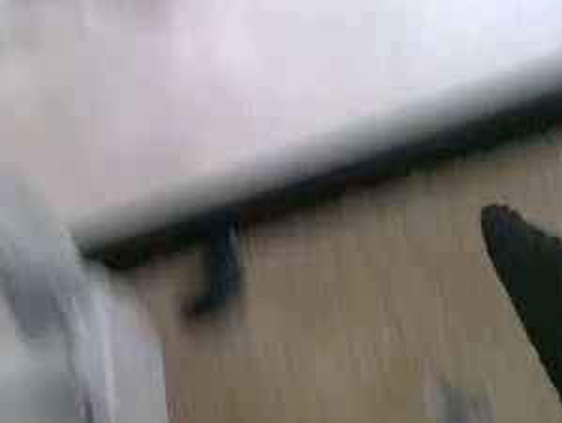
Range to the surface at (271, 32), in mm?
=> 433 millimeters
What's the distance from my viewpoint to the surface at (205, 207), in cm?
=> 49.8 centimeters
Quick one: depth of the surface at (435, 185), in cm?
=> 50.5 centimeters
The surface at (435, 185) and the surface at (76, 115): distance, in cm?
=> 28.0 centimeters
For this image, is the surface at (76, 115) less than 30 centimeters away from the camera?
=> no
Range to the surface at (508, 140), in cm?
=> 51.1 centimeters
